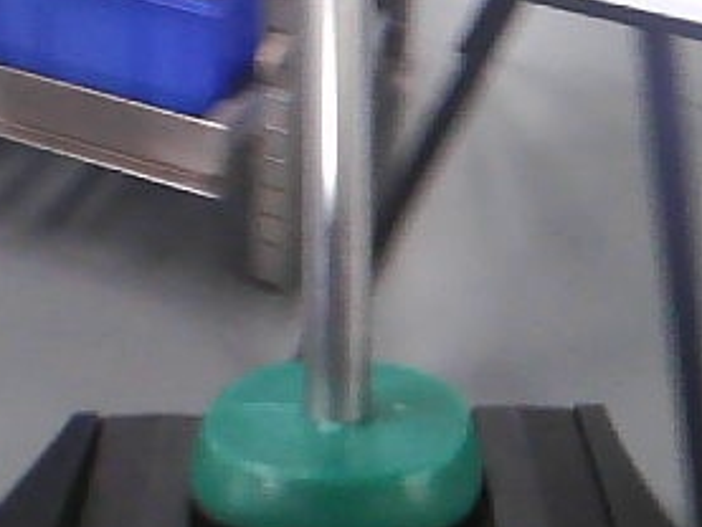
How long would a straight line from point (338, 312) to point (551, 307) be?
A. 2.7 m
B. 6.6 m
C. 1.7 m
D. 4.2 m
C
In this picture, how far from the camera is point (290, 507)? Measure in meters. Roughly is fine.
0.1 m
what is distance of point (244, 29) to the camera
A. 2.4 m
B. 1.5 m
B
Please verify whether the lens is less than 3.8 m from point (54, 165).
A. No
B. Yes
B
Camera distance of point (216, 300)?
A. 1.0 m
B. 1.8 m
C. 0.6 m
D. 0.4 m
B
